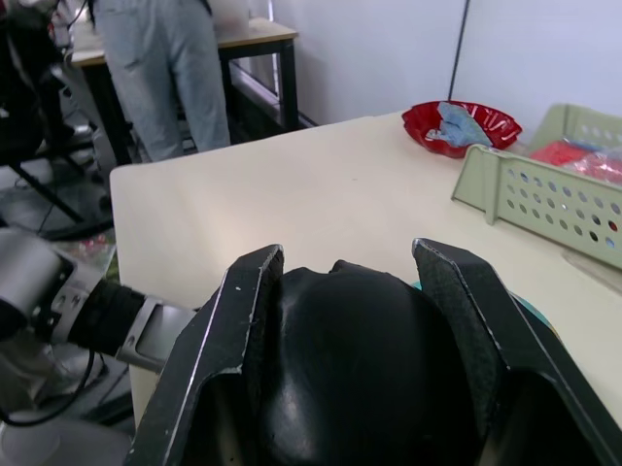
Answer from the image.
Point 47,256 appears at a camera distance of 0.318 m.
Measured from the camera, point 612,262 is 0.450 m away.
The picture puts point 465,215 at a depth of 0.588 m.
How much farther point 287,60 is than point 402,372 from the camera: 1.351 m.
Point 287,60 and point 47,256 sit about 1.286 m from each other.
